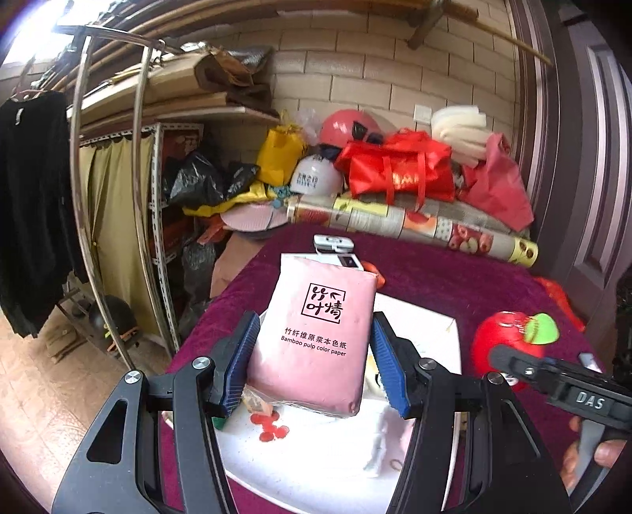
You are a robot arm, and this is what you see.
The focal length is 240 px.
Measured across, the pink tissue pack comes to 5 centimeters.
Between the purple cloth and the pink tissue pack, the lens is nearest to the pink tissue pack.
